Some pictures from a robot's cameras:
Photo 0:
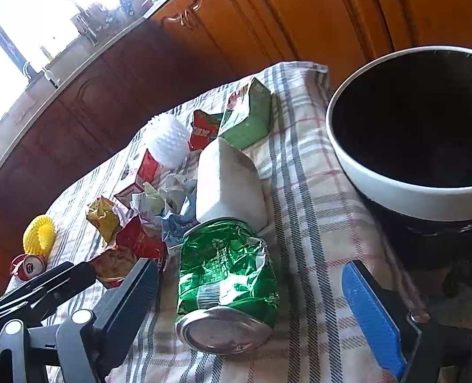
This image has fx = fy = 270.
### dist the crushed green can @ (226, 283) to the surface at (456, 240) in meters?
0.156 m

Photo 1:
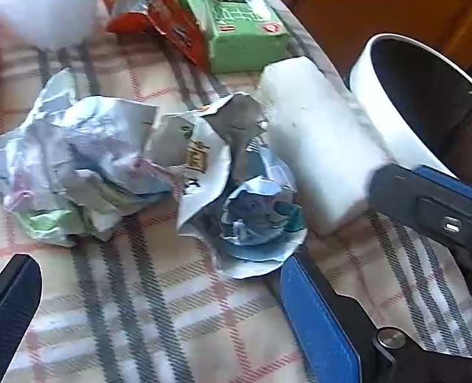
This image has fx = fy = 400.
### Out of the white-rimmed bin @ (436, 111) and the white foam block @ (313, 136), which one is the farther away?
The white-rimmed bin

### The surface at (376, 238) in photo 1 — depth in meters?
0.208 m

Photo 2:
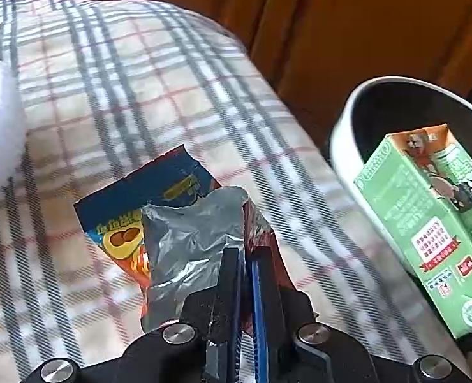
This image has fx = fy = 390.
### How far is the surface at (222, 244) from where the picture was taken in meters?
0.124 m

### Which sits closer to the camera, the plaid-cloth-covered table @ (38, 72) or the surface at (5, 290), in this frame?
The surface at (5, 290)

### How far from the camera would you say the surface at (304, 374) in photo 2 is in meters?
0.074 m

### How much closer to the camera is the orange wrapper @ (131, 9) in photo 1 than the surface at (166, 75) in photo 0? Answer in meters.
1.318 m

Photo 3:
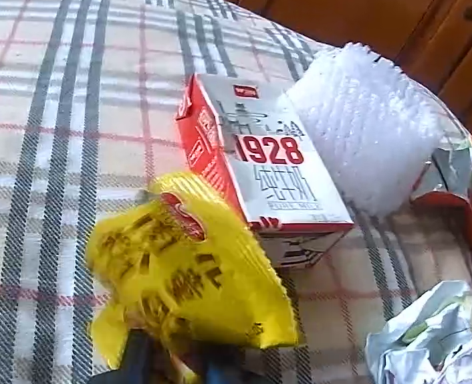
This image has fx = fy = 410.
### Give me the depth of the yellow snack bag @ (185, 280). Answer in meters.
0.098 m

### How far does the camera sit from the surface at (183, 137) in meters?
0.186 m

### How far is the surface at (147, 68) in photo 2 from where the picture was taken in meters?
0.271 m

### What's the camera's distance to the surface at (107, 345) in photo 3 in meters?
0.107 m

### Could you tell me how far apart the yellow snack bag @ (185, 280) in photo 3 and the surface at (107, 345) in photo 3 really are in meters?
0.034 m

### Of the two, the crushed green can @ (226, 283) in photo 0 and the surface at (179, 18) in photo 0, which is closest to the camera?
The crushed green can @ (226, 283) in photo 0

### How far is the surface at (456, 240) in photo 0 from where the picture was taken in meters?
0.134 m

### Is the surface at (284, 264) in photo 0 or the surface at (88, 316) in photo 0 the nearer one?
The surface at (88, 316) in photo 0

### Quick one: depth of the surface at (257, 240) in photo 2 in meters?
0.133 m

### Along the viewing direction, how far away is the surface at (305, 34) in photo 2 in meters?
0.720 m

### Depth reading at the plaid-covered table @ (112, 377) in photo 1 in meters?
0.130 m

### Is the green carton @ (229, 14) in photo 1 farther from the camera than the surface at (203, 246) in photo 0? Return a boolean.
True

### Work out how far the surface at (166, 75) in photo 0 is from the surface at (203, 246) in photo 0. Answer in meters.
1.615 m

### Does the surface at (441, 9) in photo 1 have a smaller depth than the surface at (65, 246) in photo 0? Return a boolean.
False

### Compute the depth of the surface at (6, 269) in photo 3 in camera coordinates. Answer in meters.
0.120 m

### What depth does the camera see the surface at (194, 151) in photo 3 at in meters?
0.176 m

